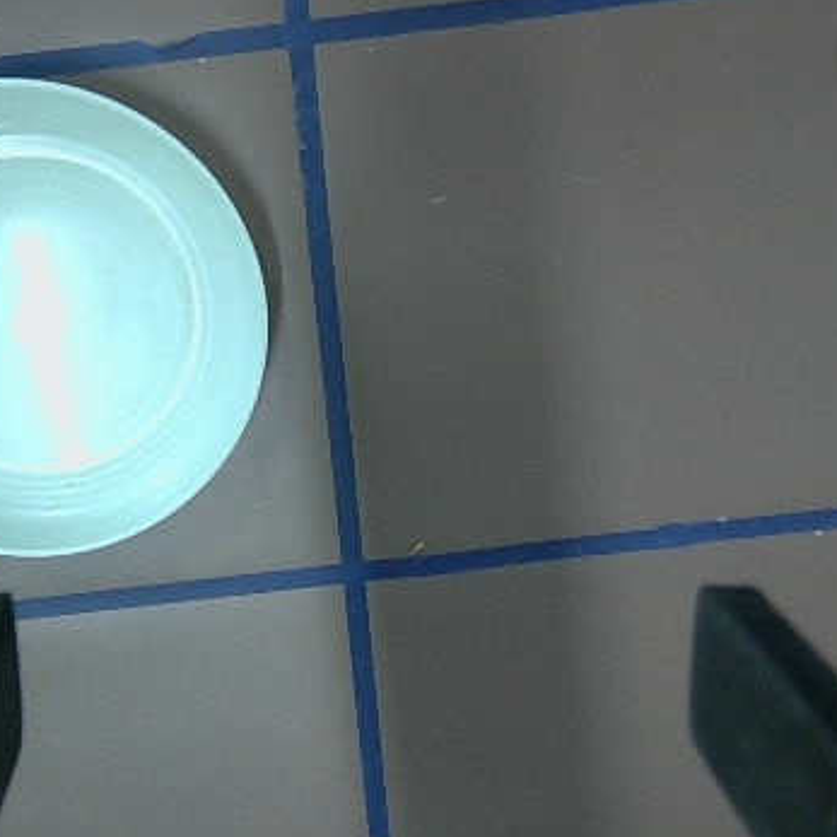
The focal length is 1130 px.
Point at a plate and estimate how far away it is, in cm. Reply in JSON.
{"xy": [25, 312], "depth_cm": 47.4}
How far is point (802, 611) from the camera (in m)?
0.52
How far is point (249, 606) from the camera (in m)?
0.51
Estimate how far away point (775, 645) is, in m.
0.12
